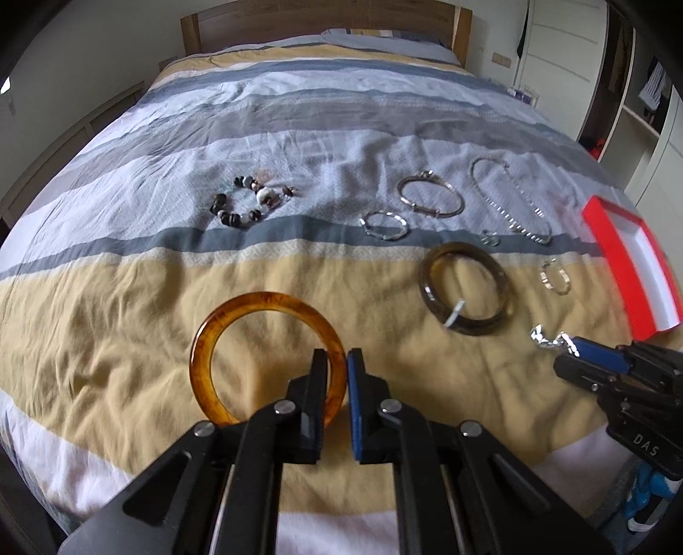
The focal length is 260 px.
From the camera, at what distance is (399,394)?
0.436ft

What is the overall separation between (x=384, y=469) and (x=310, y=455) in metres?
0.07

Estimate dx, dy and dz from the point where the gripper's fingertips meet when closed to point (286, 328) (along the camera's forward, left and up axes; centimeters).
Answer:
(2.1, 3.1, 1.1)

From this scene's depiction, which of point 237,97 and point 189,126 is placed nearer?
point 189,126

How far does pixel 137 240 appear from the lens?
19.0 centimetres

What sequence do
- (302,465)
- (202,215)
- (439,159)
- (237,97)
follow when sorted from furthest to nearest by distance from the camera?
(237,97) → (439,159) → (202,215) → (302,465)

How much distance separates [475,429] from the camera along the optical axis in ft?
0.20

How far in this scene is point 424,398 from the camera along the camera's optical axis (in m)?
0.13

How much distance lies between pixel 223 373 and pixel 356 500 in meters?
0.10

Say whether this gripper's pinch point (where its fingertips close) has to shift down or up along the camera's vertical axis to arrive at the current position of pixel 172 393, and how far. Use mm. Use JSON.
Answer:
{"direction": "down", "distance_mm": 28}

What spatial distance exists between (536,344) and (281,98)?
21.91 inches

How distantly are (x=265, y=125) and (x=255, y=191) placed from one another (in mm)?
175

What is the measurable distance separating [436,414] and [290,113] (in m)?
0.43

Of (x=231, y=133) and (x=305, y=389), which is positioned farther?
(x=231, y=133)

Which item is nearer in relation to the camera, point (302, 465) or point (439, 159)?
point (302, 465)

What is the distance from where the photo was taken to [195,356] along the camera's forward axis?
0.10 meters

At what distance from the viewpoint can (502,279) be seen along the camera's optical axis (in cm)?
17.9

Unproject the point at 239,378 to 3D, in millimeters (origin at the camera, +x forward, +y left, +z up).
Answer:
(131, 54, -50)

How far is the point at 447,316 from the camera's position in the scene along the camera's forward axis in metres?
0.16

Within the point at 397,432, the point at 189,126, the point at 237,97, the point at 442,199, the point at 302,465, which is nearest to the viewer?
the point at 397,432

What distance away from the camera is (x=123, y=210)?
21.8cm

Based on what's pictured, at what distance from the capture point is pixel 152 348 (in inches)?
5.49

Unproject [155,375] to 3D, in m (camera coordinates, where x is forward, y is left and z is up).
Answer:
(0.130, 0.117, -0.056)

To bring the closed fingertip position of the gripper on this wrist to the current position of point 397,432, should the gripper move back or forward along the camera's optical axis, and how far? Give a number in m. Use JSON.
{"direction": "back", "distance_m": 0.062}

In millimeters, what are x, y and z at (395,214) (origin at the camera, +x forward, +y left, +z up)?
(218, -50, 63)

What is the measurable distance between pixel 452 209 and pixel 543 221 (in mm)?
120

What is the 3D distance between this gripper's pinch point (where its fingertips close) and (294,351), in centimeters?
2.7
